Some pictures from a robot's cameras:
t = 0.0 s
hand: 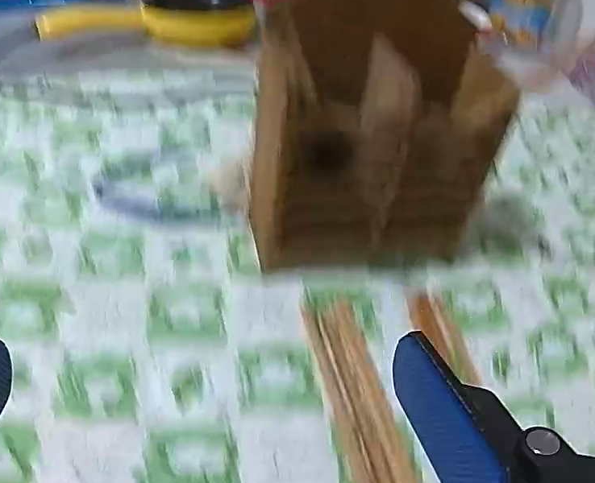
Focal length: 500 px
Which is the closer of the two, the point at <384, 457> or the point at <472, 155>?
The point at <384, 457>.
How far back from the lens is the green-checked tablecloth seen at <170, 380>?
24.4 cm.
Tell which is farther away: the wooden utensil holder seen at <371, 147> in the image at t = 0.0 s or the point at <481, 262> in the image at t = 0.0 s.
The point at <481, 262> in the image at t = 0.0 s.
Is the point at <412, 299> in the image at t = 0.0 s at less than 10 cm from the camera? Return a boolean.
False
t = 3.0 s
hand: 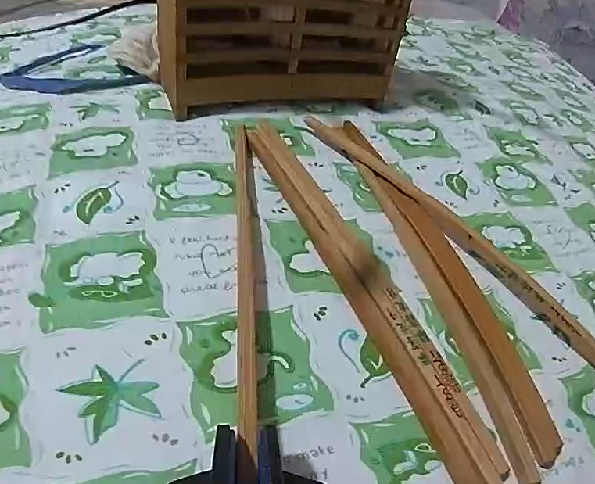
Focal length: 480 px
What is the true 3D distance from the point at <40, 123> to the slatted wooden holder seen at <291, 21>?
15.3 cm.
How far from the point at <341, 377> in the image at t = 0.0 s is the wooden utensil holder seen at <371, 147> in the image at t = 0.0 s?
12.5 cm.
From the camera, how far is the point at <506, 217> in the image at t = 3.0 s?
24.4 cm.
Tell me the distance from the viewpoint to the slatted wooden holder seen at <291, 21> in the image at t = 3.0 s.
25.6 cm.
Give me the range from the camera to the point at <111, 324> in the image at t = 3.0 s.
15.2 cm.
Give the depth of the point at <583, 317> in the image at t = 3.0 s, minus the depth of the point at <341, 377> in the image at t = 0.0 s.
-6.7 cm.
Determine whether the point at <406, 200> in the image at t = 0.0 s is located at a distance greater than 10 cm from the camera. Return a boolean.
True
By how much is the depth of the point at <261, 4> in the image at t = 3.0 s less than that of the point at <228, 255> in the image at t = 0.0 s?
7.6 cm.
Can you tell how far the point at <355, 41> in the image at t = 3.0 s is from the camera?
28.4 cm.
